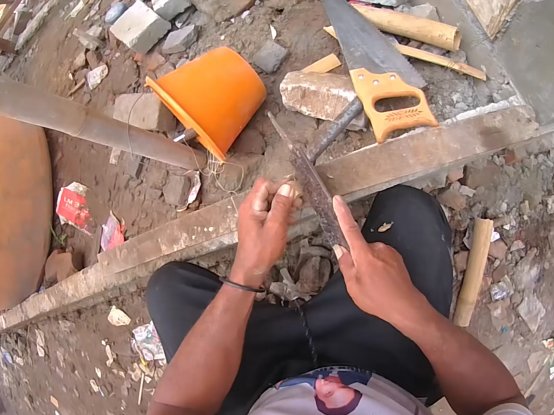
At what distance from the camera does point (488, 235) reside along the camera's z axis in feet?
1.985

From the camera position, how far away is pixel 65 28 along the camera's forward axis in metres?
0.986

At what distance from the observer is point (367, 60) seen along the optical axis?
0.497m

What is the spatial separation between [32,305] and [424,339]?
1.140 metres

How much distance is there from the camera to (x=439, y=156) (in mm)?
384

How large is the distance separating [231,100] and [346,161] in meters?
0.247

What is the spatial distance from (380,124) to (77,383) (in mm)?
1692

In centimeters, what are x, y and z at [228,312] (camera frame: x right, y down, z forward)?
(-6.2, 13.4, 35.7)

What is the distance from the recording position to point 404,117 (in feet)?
1.385

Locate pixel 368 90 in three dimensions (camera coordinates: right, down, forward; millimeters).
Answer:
(161, -208, 469)

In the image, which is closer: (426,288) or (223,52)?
(426,288)

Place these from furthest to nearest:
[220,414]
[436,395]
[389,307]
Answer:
[220,414] > [436,395] > [389,307]

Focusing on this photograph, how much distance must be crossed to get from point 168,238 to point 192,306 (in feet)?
0.442

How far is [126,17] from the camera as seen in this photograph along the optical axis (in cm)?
75.1

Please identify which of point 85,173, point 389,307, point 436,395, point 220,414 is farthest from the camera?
point 85,173

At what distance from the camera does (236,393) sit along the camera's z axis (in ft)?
1.416

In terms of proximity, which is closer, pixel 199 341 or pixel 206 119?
pixel 199 341

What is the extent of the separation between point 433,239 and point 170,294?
1.429 feet

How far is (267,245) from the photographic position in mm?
370

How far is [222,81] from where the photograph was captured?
0.506 meters

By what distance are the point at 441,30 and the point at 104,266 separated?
34.00 inches

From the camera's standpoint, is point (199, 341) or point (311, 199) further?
point (311, 199)

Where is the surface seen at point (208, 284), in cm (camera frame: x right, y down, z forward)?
(-11.7, 13.1, 48.1)
